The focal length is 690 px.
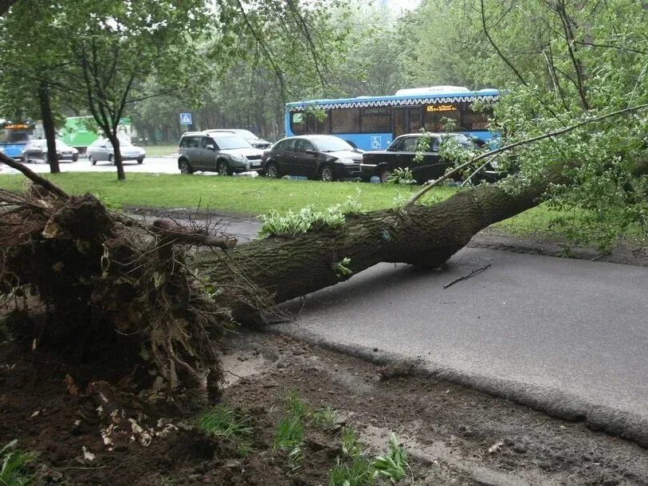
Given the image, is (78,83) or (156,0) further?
(78,83)

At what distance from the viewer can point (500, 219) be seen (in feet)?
31.6

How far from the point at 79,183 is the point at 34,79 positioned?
3.64m

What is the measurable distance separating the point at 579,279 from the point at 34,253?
6252mm

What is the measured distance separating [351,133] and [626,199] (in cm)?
2017

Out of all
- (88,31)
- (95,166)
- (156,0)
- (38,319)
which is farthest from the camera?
(95,166)

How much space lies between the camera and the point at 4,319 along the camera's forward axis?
4840mm

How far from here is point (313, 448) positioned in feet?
12.3

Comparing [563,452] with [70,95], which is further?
[70,95]

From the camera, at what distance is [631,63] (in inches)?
371

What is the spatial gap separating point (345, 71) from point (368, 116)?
13.5m

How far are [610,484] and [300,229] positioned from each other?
12.9 ft

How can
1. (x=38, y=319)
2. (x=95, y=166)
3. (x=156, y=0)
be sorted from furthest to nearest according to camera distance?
(x=95, y=166) > (x=156, y=0) > (x=38, y=319)

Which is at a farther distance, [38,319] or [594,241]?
[594,241]

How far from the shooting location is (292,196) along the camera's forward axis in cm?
1654

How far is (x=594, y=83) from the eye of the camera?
31.1 ft

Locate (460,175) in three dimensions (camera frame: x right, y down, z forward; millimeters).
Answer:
(2188, -1082, 11055)

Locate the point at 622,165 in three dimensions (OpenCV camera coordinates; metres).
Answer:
(3.73, -0.97, 8.64)

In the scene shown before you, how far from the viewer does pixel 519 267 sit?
8.86 metres

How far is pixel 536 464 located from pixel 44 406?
2.72 metres

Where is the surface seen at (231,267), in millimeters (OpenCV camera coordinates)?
(-620, 163, 4593)

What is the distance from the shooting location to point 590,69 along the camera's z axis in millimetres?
10126

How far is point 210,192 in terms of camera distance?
18.5m
